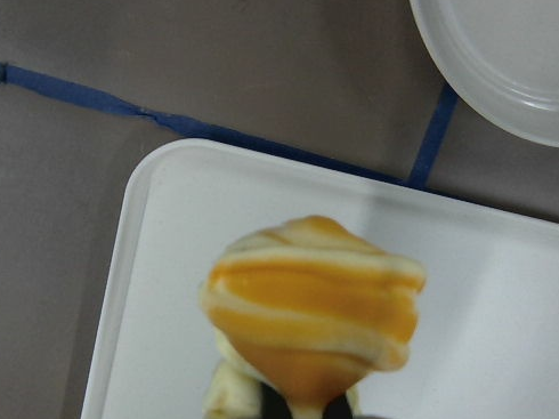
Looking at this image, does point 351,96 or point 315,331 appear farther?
point 351,96

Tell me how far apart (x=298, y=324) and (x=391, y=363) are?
0.088 ft

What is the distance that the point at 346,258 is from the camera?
5.27 inches

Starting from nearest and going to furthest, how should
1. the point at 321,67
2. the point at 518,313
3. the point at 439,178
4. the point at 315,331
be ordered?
the point at 315,331 → the point at 321,67 → the point at 439,178 → the point at 518,313

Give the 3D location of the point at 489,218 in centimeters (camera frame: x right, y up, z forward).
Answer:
(11.2, -0.5, 28.8)

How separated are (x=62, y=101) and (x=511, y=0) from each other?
219mm

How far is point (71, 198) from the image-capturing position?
25.8 cm

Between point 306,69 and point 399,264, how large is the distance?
0.145 meters

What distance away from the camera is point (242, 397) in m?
0.135

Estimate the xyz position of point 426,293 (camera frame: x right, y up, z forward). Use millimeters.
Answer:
(80, -46, 295)

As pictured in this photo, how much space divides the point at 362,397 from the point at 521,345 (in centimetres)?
9.7

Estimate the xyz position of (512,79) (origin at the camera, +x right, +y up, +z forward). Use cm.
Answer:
(11.5, 6.4, 26.7)

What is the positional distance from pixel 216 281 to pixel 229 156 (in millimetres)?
132

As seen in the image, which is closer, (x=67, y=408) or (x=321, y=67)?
(x=321, y=67)

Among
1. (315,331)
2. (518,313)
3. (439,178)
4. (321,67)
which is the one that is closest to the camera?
(315,331)

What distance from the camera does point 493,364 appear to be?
1.024 ft

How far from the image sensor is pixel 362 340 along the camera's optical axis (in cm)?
12.9

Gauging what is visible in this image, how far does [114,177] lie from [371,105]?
13.2 centimetres

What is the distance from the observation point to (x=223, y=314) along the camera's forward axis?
0.132 meters

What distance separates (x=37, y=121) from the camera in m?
0.246

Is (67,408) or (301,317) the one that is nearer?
(301,317)

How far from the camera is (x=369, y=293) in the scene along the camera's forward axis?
13.2 centimetres

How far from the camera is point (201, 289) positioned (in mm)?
250
